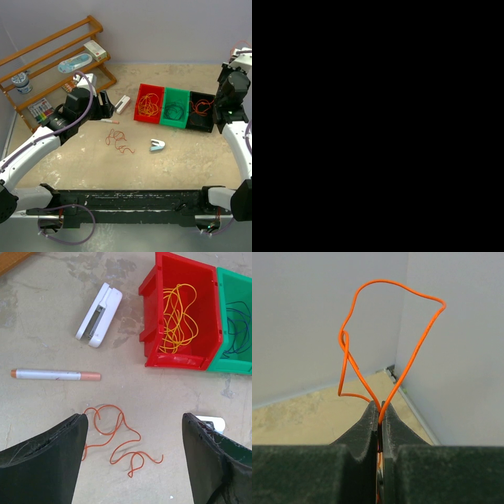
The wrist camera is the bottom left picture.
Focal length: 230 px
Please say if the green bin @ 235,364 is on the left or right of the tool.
right

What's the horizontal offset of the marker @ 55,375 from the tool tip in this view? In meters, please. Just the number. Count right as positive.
-0.122

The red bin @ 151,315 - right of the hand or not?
yes

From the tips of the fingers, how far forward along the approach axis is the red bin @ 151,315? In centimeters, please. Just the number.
24.6

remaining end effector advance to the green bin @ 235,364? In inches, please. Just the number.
8.9

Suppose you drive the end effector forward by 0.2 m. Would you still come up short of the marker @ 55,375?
no

